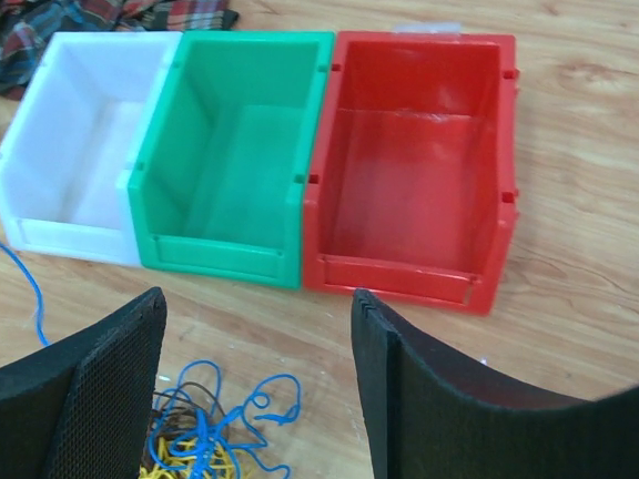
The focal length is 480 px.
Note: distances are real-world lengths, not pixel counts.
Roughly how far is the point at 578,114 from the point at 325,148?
8.46 inches

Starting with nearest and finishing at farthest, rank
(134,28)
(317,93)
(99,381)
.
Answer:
(99,381), (317,93), (134,28)

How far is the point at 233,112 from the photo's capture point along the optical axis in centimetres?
42.2

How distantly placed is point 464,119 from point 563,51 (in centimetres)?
10.5

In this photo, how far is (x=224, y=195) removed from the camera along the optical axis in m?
0.39

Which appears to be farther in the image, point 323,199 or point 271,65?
point 271,65

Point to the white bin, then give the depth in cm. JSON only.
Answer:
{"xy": [80, 163], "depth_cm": 41.7}

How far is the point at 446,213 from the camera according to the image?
0.36 metres

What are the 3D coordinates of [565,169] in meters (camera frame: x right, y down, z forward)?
(0.181, -0.052, 0.368)

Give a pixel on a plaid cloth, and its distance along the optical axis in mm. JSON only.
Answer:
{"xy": [36, 9], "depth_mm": 468}

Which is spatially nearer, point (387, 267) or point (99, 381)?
point (99, 381)

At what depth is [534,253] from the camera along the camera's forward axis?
0.34 m

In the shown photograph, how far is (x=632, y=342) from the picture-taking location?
316 millimetres

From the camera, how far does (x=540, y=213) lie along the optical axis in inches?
14.04

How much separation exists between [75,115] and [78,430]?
400 millimetres

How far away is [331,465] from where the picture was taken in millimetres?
306

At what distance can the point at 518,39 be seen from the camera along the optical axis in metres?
0.42

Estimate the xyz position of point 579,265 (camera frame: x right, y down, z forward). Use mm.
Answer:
(176, 18, 339)

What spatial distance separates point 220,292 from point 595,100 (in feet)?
1.07
